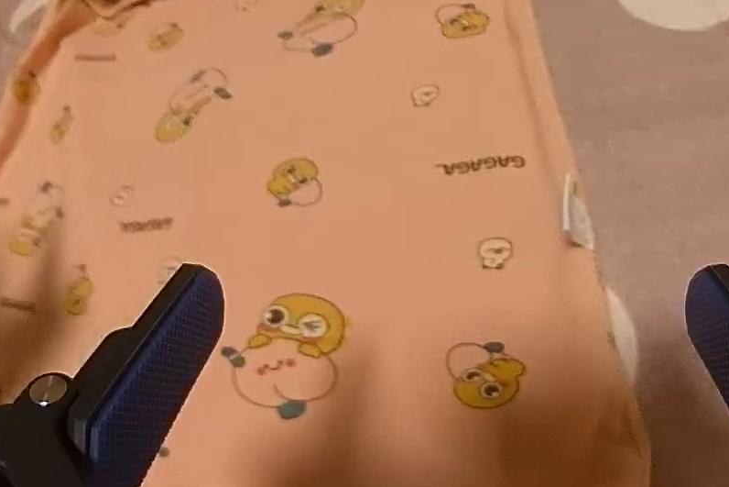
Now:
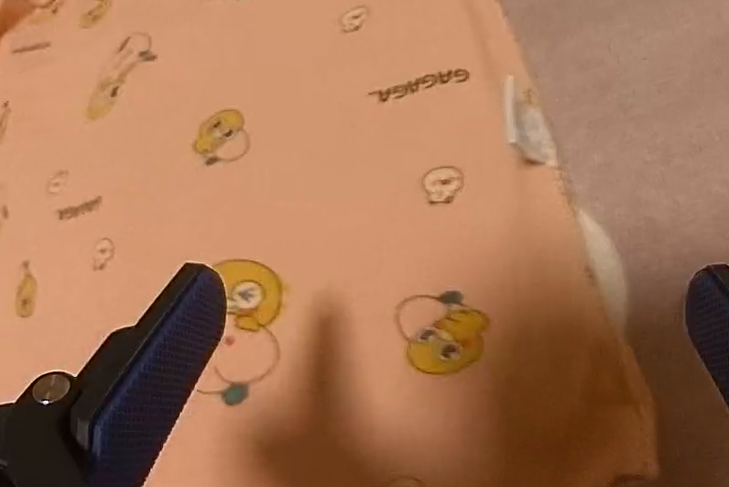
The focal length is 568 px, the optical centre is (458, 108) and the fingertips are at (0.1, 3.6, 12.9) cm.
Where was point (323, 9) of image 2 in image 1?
[397, 81]
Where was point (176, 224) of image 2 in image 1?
[245, 255]
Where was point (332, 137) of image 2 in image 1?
[400, 199]
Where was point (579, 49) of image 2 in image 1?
[618, 151]
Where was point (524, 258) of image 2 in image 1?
[560, 321]
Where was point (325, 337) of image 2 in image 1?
[380, 368]
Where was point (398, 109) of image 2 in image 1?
[461, 183]
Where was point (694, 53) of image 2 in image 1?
[713, 166]
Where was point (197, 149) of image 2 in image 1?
[271, 190]
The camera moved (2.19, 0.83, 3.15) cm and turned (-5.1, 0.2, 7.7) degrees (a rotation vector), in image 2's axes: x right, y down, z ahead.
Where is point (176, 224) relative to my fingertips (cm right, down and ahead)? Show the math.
In image 1: (245, 255)
Lens distortion: too large to triangulate
Depth by eye ≈ 17.5 cm
Right of the camera ≈ -9.7 cm
Down from the camera ≈ 4.0 cm
From the fingertips = (right, down, depth) − fingertips = (-9.7, 4.0, 17.5) − (0.1, 3.6, 12.9) = (-9.8, 0.4, 4.6) cm
Is that point where the fingertips would close? no
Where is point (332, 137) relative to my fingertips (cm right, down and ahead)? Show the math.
In image 1: (400, 199)
Lens distortion: small
Corrected for the turn = (400, 199) rotated by (5.1, -0.2, -7.7) degrees = (408, 155)
Parallax in x = 408 − 332 = 76 px
Pixels from centre = 408 − 458 = -50 px
Depth = (focal length × move right − pixels from centre × move ahead) / parallax = (568 × 2.19 − (-50) × 3.15) / 76 = (1243.92 − (-157.5)) / 76 = 1401.42 / 76 = 18.4 cm
Right of the camera = (x − centre x) × depth / focal length = (332 − 458) × 18.4 / 568 = -4.1 cm
Down from the camera = (y − centre y) × depth / focal length = (137 − 108) × 18.4 / 568 = 0.9 cm
From the fingertips = (right, down, depth) − fingertips = (-4.1, 0.9, 18.4) − (0.1, 3.6, 12.9) = (-4.2, -2.7, 5.5) cm
Is that point where the fingertips would close? no
